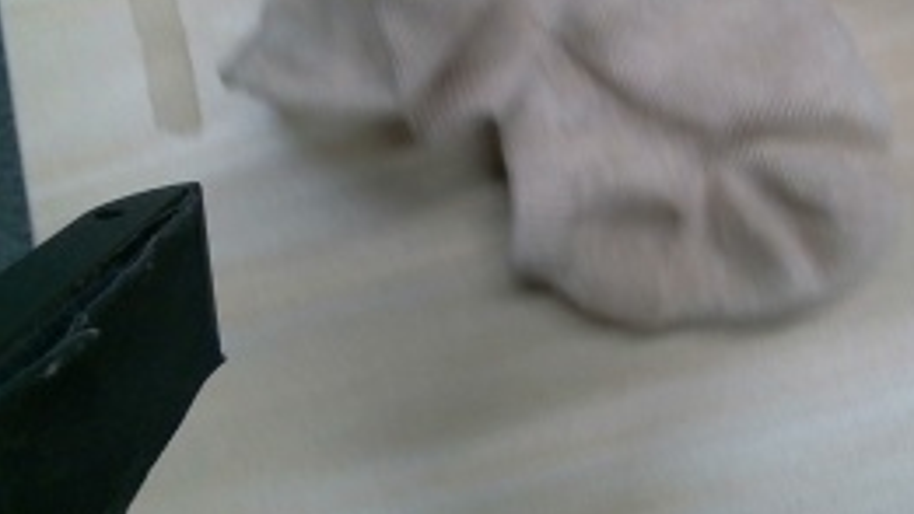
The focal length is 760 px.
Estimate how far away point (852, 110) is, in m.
0.152
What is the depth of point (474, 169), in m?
0.152
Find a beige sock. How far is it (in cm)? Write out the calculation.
Position in the image: (597, 85)
Edge pixels: (246, 40), (849, 40)
Size in the image = 849 − 246 = 603 px
Physical size ≈ 12.4 cm
Distance from the camera = focal length × physical size ÷ size in the image = 760 × 12.4 ÷ 603 = 15.6 cm
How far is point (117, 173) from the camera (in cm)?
15.1
